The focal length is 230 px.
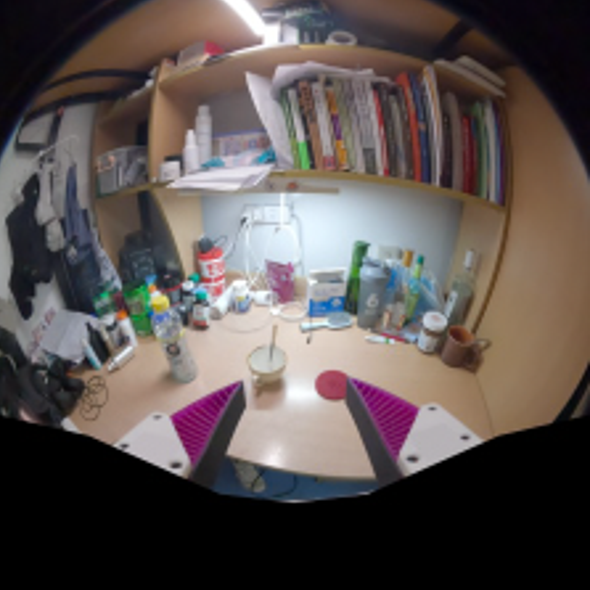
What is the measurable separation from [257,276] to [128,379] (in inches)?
27.05

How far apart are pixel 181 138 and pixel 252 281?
25.57 inches

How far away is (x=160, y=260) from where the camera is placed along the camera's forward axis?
0.833 meters

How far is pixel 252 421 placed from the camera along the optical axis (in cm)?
44.9

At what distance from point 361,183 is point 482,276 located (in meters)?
0.555

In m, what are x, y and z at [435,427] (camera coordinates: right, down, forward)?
(0.060, 0.057, 0.072)

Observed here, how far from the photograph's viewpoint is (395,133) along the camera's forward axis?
407mm

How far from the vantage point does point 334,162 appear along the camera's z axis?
47.5 cm

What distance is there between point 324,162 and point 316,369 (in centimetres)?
52.3

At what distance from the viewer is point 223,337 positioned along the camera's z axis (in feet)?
2.301

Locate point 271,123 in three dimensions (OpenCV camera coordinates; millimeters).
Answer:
(-59, -423, 450)

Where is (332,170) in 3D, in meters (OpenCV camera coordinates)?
(0.087, -0.292, 0.483)

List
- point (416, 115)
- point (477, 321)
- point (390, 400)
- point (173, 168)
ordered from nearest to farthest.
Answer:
point (390, 400) < point (416, 115) < point (173, 168) < point (477, 321)

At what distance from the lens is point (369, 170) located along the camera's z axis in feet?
1.594

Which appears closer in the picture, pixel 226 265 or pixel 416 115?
pixel 416 115

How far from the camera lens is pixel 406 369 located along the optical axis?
0.585m

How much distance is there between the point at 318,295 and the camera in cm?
75.7

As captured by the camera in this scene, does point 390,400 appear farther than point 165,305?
No

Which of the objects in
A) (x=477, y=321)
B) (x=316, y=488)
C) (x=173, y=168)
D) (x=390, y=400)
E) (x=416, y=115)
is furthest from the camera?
(x=316, y=488)

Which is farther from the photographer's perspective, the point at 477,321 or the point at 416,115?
the point at 477,321

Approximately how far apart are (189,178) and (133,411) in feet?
1.955

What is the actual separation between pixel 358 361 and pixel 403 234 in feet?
1.821

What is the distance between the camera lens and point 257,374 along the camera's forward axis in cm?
50.8
